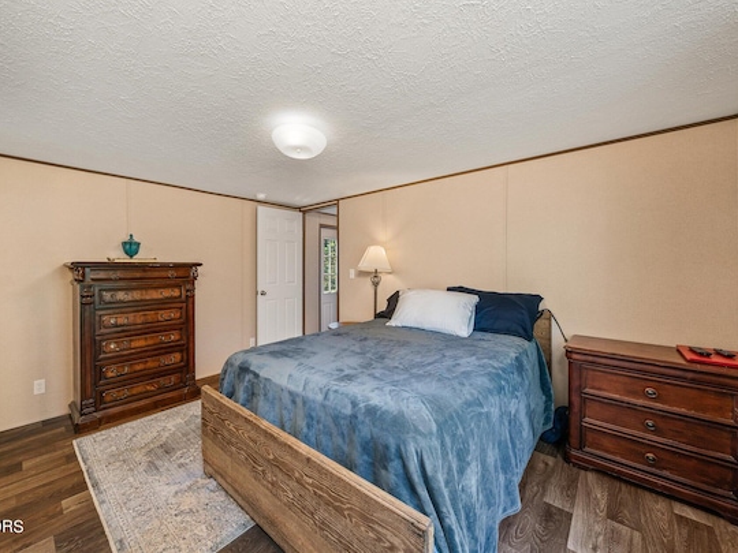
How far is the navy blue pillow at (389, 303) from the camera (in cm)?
320.5
